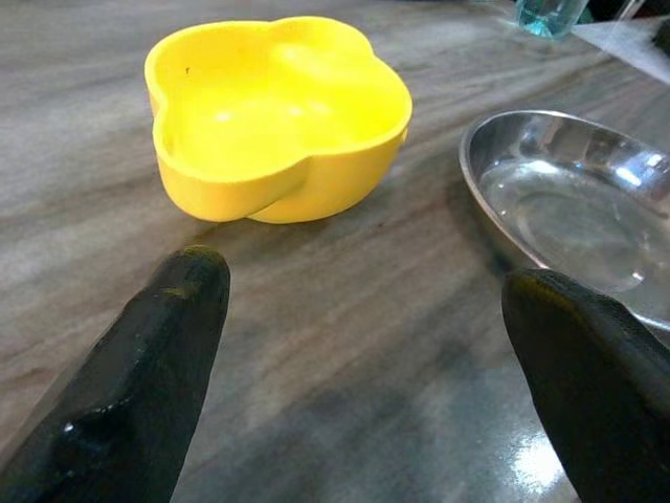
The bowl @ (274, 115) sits 21.6 cm from the camera.
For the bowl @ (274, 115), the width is 9.6 cm.
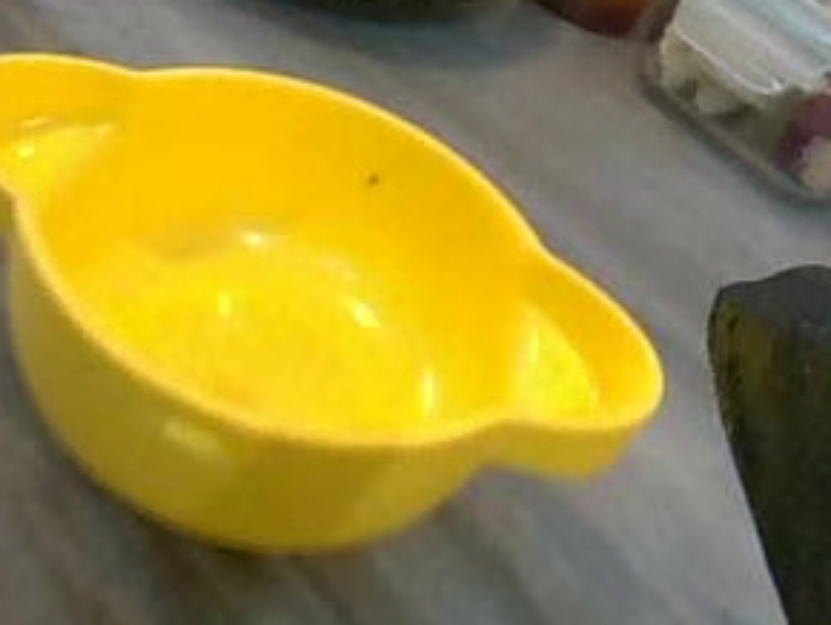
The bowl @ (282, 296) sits 25.5 cm from the camera.
